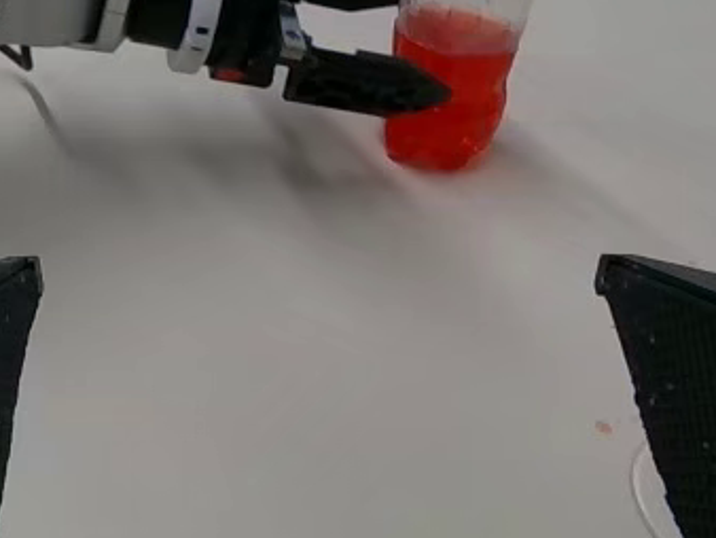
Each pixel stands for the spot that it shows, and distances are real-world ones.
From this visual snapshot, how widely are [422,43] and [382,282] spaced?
0.347ft

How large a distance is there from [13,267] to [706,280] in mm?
76

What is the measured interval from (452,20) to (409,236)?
0.310 feet

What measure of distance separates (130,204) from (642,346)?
0.965 feet

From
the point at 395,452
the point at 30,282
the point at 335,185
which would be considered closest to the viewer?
the point at 30,282

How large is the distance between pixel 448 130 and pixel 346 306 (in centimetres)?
10.4

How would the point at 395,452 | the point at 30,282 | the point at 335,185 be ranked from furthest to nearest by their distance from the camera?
the point at 335,185
the point at 395,452
the point at 30,282

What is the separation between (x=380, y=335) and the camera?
327mm

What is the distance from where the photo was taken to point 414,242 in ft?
1.22

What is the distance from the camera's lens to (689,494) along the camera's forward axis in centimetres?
9.3

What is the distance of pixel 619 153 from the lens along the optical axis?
0.45m

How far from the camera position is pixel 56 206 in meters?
0.35

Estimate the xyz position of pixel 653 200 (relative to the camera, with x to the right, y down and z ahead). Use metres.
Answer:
(0.140, -0.034, 0.422)

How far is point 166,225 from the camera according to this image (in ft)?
1.16

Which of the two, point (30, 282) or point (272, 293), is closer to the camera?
point (30, 282)

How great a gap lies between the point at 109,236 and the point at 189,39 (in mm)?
89

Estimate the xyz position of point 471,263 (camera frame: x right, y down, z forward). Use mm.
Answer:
(47, -3, 368)

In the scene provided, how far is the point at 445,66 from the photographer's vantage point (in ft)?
1.21

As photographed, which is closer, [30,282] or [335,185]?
[30,282]

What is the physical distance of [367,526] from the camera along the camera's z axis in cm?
26.5

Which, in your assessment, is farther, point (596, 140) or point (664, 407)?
point (596, 140)

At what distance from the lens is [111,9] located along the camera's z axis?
31.1cm

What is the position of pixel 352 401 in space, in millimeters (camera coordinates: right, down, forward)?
(-3, 46, 300)
